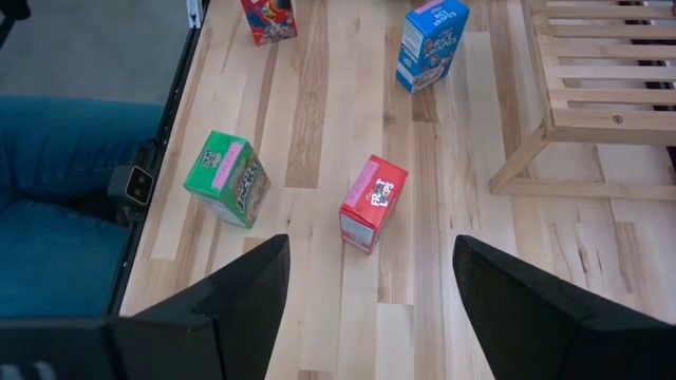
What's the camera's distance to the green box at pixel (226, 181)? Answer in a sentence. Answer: The green box is at a depth of 357 mm.
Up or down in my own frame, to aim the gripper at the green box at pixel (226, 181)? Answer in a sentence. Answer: In the gripper's frame, pointing straight at the green box at pixel (226, 181) requires the gripper to move down.
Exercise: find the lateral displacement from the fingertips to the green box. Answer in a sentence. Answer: Measured left/right from the fingertips, the green box sits 132 mm left.
